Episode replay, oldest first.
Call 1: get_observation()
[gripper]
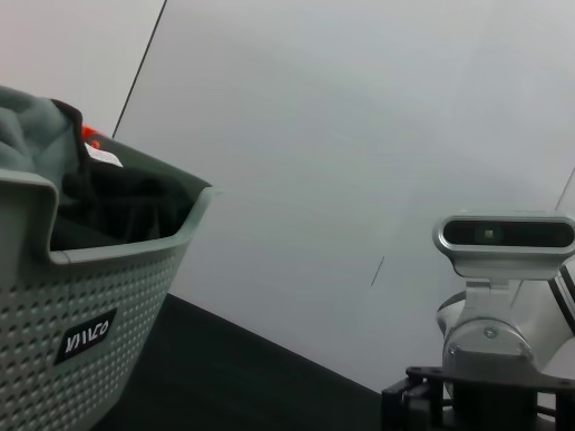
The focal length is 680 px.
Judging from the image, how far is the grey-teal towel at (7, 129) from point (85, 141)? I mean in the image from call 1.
Around 128 millimetres
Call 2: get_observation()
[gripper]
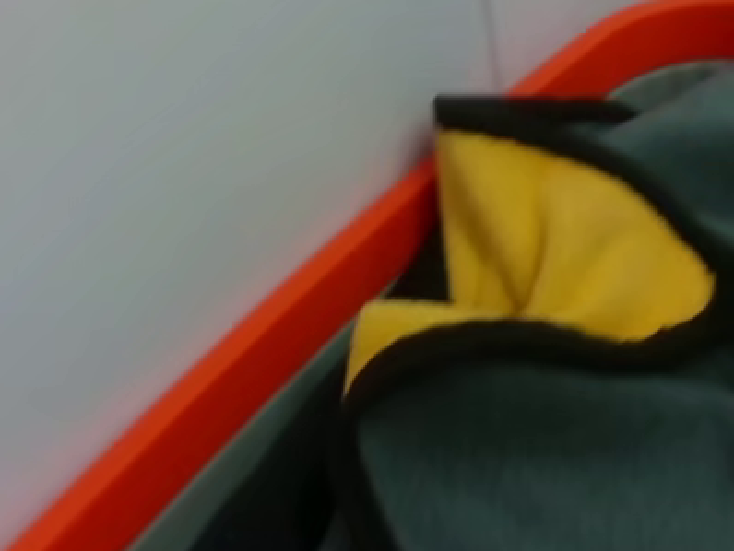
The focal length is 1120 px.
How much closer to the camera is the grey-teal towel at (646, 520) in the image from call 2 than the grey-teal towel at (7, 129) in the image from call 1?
178 millimetres
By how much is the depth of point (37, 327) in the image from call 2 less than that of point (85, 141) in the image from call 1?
309 millimetres
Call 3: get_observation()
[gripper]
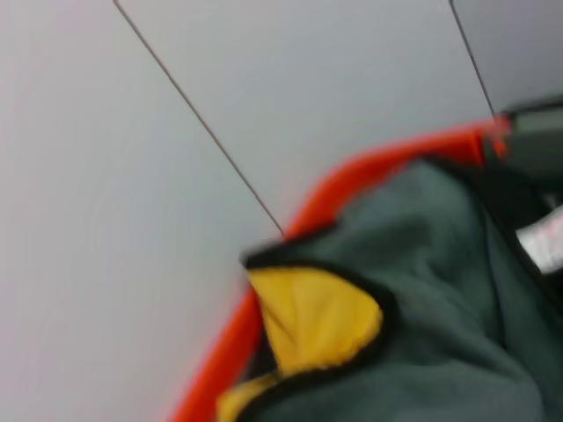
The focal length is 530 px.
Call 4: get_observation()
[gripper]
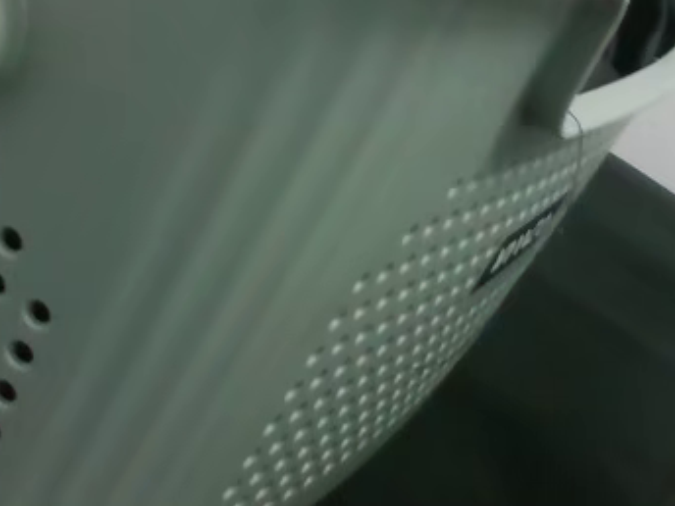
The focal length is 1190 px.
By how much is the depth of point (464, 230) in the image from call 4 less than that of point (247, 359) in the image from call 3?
52 millimetres
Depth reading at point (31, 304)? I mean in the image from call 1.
Around 307 millimetres
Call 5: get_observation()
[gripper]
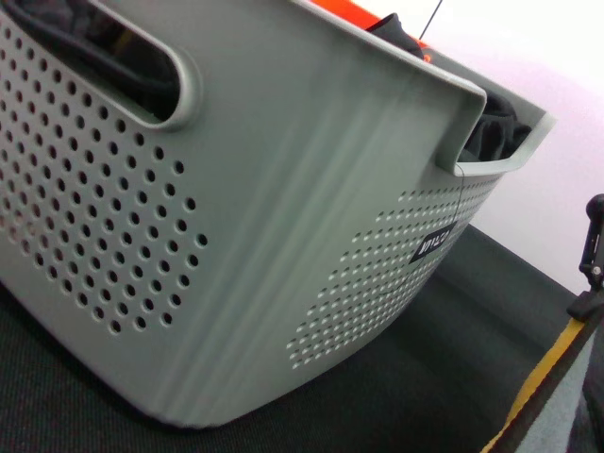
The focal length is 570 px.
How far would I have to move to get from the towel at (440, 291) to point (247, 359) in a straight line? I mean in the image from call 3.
Around 124 millimetres
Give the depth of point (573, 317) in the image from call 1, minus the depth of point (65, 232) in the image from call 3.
277 millimetres
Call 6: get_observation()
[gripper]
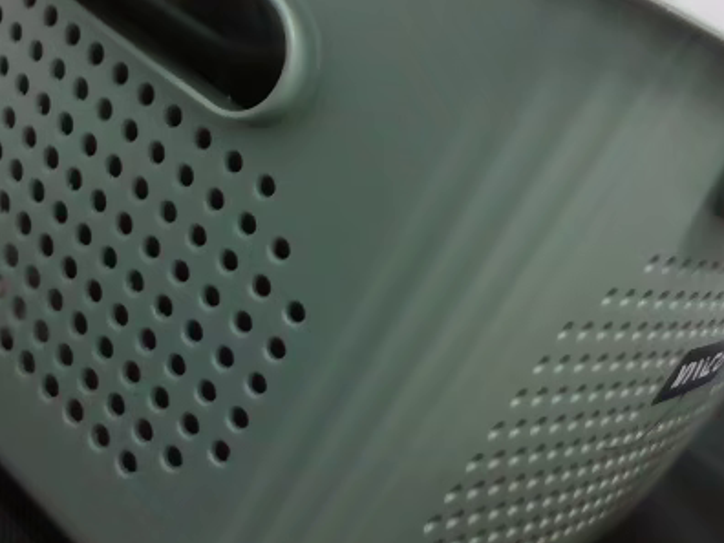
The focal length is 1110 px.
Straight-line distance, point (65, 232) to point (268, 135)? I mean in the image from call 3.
Around 160 millimetres
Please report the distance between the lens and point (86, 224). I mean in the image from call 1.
Around 408 millimetres
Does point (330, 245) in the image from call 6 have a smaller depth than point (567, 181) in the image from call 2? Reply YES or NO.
YES
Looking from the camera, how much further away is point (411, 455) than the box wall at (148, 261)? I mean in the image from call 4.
Around 203 millimetres
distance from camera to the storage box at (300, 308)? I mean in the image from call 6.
Around 245 millimetres
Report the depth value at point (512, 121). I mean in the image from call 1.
Around 838 millimetres
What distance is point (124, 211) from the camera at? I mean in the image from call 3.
Around 285 millimetres
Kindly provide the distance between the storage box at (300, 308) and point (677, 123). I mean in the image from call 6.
Around 87 millimetres
